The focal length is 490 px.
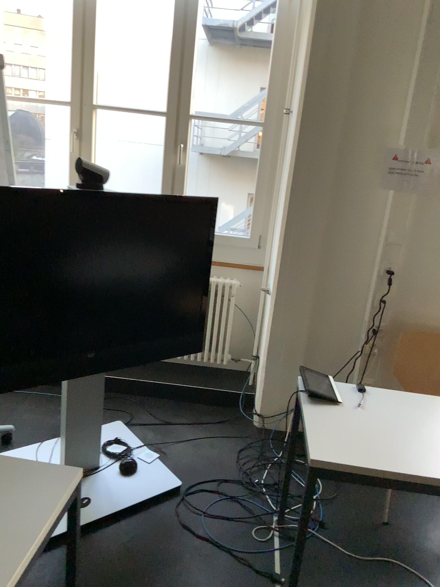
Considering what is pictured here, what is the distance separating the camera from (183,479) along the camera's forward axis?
2.48 m

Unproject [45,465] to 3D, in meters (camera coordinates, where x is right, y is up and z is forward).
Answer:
(-0.48, -0.49, 1.34)

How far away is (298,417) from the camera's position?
2.16 metres

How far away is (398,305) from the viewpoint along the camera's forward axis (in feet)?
9.07

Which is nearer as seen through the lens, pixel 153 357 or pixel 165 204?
pixel 165 204

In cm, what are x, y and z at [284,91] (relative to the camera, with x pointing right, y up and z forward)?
(39, 117, 291)

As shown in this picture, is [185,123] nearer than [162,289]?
No

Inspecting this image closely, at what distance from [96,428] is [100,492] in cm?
29

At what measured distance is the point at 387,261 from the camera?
8.84ft

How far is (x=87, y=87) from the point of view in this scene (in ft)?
10.2

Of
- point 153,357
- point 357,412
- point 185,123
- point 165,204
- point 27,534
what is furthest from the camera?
point 185,123

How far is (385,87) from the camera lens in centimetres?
250

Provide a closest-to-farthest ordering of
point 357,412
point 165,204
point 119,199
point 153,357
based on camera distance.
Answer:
point 357,412 → point 119,199 → point 165,204 → point 153,357

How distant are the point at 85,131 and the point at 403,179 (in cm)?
199

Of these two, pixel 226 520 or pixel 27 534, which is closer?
pixel 27 534

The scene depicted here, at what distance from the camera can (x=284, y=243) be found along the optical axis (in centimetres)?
272

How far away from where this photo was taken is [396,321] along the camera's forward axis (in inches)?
111

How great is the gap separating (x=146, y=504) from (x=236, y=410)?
41.1 inches

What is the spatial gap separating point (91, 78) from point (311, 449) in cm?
266

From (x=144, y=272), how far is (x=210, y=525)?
1.18 meters

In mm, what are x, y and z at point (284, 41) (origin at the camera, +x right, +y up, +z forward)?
(400, 1512, 2994)

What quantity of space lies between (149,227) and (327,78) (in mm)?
1216

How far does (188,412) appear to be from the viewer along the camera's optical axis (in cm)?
310
